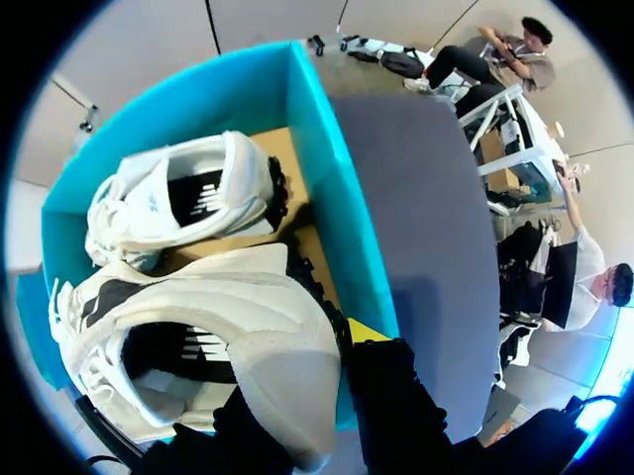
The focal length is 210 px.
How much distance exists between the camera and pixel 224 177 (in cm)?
11.1

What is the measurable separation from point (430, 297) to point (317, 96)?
0.29m

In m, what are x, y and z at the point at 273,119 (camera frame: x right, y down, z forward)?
(-0.066, -0.145, 0.205)

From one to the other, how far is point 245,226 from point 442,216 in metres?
0.27

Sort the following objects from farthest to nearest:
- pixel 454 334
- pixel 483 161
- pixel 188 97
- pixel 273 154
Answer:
pixel 483 161, pixel 454 334, pixel 273 154, pixel 188 97

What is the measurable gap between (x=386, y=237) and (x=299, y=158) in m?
0.15

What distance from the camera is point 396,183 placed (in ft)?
0.88

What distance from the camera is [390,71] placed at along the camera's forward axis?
1.12 m

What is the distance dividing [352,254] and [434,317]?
23.1 centimetres

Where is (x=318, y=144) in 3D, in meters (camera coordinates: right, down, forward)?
(-0.008, -0.068, 0.132)

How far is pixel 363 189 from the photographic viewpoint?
25.9 cm

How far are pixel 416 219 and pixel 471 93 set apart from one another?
121.3 cm

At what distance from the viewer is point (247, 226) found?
19.6 centimetres

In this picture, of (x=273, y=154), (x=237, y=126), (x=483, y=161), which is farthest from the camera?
(x=483, y=161)

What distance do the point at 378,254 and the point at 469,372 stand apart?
424 millimetres

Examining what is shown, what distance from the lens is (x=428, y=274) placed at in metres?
0.28

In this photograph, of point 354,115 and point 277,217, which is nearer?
point 277,217

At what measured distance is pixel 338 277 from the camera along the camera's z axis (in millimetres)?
210

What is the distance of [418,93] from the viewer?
116.7cm

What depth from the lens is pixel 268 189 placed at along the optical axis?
154mm

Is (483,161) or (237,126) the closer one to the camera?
(237,126)

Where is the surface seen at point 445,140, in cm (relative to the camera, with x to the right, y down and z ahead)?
(19.7, -17.8, 28.8)

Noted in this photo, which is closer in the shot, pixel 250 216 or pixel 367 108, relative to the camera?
pixel 250 216
